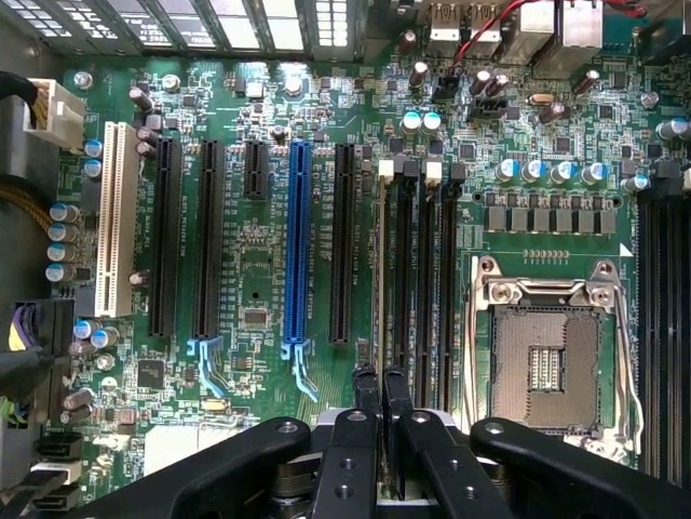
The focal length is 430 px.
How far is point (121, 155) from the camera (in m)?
0.18
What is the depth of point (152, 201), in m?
0.20
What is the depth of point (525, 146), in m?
0.20
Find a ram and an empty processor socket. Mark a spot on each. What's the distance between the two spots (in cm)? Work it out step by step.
Ram: pixel (378, 270), depth ≈ 19.4 cm
Empty processor socket: pixel (544, 363), depth ≈ 19.4 cm
Offset in the image plane ≈ 8.8 cm
Depth offset = 19.4 − 19.4 = 0.0 cm
Straight-line distance = √(offset in the image plane² + depth offset²) = √(8.8² + 0.0²) = 8.8 cm
